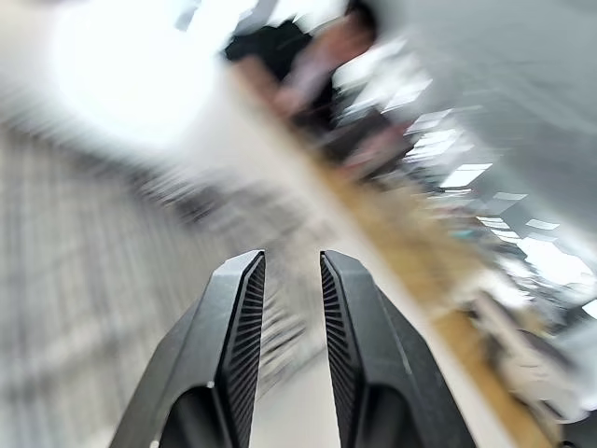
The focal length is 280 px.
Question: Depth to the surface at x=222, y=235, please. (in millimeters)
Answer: 307 millimeters from the camera.

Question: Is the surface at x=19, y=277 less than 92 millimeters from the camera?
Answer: nope

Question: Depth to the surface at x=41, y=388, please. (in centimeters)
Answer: Roughly 13.6 centimeters from the viewpoint.

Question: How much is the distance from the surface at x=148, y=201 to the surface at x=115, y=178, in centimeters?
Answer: About 3.6 centimeters, straight-line.

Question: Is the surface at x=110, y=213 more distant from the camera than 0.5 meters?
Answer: nope

